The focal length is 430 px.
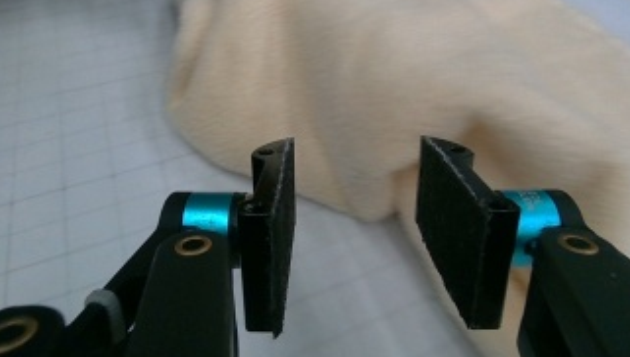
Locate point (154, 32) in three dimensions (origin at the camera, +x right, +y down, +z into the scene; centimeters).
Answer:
(-11.5, -10.5, 30.0)

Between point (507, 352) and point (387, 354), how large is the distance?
0.147 feet

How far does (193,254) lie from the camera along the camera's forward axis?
0.221 feet

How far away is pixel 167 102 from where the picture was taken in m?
0.236

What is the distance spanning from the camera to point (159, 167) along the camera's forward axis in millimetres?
221

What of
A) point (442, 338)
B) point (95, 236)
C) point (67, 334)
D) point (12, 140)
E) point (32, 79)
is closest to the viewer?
point (67, 334)

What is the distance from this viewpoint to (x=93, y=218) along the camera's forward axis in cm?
20.0

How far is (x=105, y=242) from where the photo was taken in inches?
7.58

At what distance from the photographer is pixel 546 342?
0.066m

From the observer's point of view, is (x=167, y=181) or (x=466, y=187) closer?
(x=466, y=187)

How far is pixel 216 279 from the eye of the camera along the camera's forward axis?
0.062 metres

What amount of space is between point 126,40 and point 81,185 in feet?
0.427

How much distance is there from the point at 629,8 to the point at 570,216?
374mm

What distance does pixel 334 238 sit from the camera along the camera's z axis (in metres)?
0.198

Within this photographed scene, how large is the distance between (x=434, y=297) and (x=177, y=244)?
0.138 meters

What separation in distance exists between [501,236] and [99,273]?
16.8cm

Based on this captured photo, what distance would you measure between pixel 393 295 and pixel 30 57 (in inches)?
10.80

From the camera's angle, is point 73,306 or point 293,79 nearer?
point 73,306

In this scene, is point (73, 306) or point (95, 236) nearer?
point (73, 306)

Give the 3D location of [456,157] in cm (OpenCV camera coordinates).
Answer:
(3.1, -0.5, 9.3)

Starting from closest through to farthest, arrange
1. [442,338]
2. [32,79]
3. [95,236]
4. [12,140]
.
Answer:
[442,338], [95,236], [12,140], [32,79]

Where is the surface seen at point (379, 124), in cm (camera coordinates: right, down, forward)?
(2.7, -2.3, 18.0)

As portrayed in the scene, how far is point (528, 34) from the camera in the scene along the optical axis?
31.3 cm
